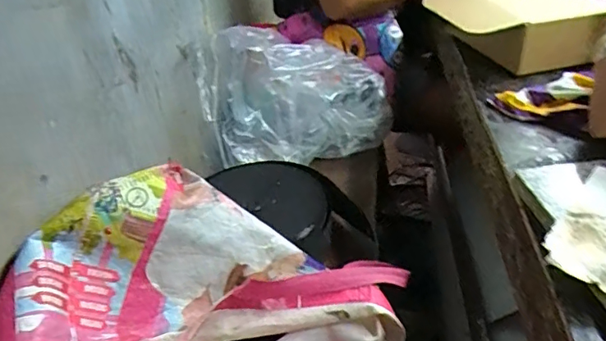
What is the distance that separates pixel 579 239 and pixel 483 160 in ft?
0.745

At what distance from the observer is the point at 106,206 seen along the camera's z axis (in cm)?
50.8

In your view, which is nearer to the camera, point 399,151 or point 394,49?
point 394,49

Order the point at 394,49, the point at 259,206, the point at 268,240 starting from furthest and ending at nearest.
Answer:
the point at 394,49 > the point at 259,206 > the point at 268,240

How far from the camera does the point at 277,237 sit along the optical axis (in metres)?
0.619

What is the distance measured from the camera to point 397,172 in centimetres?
170.8

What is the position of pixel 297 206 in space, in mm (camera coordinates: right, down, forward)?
(-8, 54, 741)

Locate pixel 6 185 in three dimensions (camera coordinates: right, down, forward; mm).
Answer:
(-290, 15, 486)

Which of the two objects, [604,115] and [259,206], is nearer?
[604,115]

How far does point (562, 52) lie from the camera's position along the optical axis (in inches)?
26.60

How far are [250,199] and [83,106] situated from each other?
0.903 feet

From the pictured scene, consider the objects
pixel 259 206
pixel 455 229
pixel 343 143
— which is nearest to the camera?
pixel 259 206

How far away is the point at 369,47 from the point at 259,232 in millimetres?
606

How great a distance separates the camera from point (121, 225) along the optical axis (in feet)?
1.689

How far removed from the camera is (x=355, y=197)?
861 mm

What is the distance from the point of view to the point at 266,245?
611 millimetres

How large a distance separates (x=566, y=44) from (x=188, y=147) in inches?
24.18

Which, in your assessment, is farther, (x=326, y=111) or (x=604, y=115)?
(x=326, y=111)

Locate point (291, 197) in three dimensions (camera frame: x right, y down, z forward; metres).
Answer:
(-0.018, 0.042, 0.769)

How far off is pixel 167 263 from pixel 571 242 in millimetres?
393

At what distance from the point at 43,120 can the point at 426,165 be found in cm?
130.8

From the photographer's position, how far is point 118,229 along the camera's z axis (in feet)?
1.688

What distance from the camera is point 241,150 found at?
0.882m
